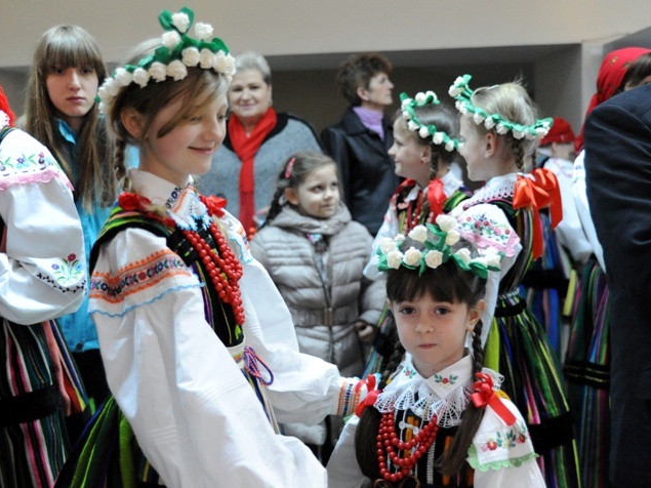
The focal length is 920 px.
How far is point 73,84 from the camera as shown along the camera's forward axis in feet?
8.72

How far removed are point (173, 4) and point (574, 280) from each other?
2511mm

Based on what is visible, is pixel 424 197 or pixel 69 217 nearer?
pixel 69 217

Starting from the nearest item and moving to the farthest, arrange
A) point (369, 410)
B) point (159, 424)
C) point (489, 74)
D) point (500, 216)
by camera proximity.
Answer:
point (159, 424), point (369, 410), point (500, 216), point (489, 74)

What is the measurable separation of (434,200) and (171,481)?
1779mm

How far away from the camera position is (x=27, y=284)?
2109 millimetres

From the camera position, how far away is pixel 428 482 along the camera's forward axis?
1925mm

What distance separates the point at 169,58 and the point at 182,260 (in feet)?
1.27

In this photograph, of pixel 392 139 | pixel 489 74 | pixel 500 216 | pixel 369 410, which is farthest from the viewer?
pixel 489 74

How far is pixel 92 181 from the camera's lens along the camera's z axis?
8.68 feet

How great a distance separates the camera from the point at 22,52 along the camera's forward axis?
475cm

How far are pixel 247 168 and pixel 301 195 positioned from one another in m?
0.56

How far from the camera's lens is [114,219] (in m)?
1.77

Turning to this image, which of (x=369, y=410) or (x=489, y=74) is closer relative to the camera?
(x=369, y=410)

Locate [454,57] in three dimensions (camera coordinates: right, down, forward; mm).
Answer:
(708, -1020, 5014)

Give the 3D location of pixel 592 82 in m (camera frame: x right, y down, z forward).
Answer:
(1.35, -0.82, 4.63)

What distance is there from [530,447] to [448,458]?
0.17 meters

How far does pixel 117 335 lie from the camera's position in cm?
170

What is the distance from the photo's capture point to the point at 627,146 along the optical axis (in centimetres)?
188

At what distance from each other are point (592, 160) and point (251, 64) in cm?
239

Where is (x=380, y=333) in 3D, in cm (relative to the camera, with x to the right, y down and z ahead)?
(20, 32, 324)

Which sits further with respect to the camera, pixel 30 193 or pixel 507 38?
pixel 507 38

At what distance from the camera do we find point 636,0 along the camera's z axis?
15.2ft
